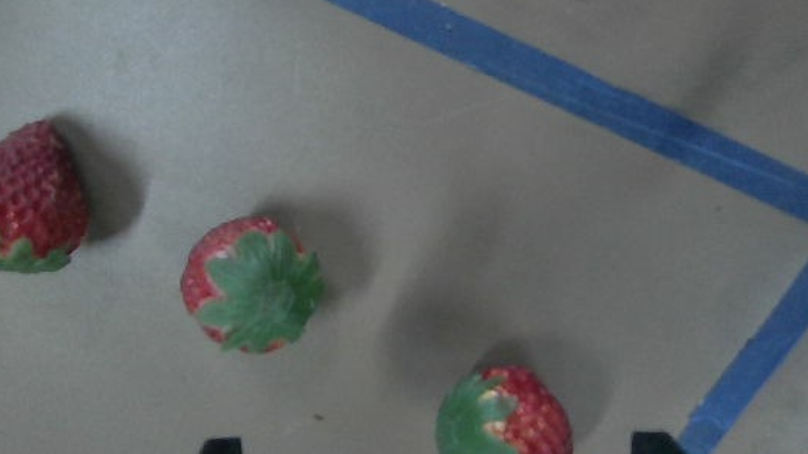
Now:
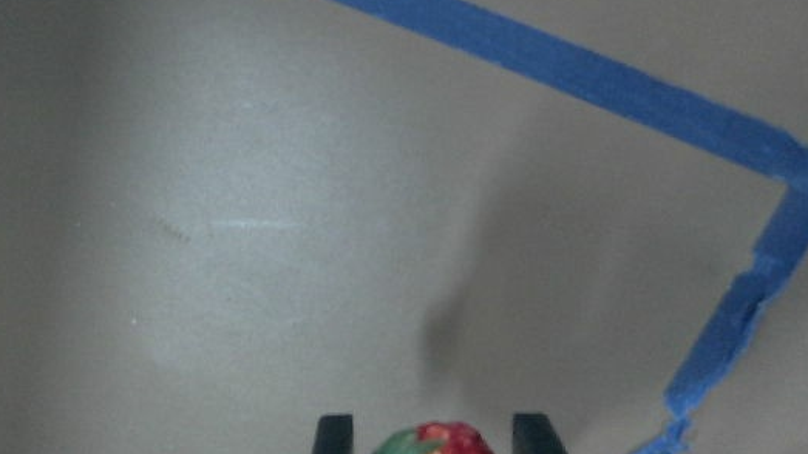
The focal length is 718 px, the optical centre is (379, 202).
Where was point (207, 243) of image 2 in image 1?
out of view
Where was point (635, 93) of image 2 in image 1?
out of view
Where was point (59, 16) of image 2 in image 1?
out of view
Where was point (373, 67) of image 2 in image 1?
out of view
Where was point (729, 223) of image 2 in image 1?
out of view
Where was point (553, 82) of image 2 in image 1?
out of view
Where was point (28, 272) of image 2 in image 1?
out of view
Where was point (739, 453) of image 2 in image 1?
out of view
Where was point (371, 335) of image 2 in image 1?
out of view
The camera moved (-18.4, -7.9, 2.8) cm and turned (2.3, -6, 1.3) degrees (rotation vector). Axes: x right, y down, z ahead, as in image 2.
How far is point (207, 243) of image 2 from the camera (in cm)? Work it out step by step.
Same point in image 1: out of view, so can't triangulate
Estimated depth ≈ 17.7 cm
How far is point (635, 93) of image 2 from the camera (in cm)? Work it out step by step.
Same point in image 1: out of view, so can't triangulate
Estimated depth ≈ 14.7 cm
